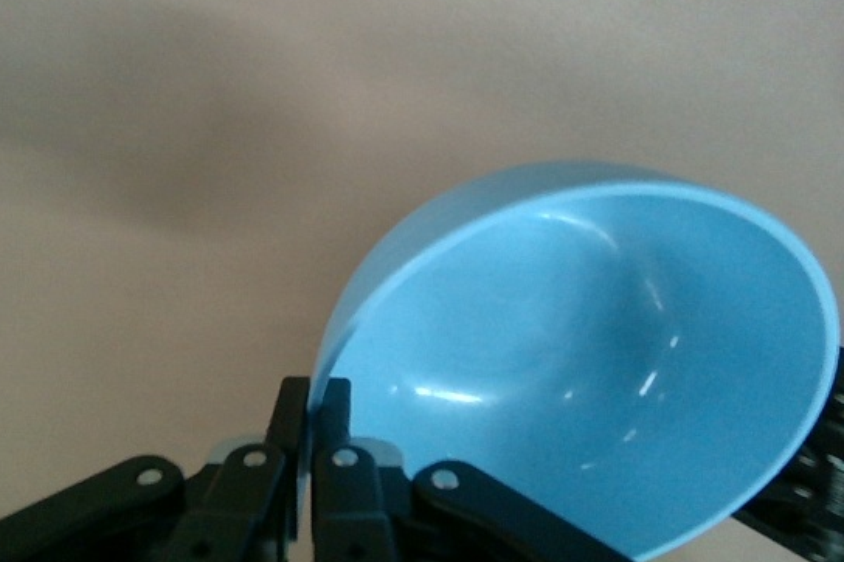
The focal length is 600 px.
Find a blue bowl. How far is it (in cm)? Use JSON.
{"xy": [612, 336], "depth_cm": 19.3}
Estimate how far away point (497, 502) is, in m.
0.10
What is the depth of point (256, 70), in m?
0.37
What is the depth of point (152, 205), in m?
0.40
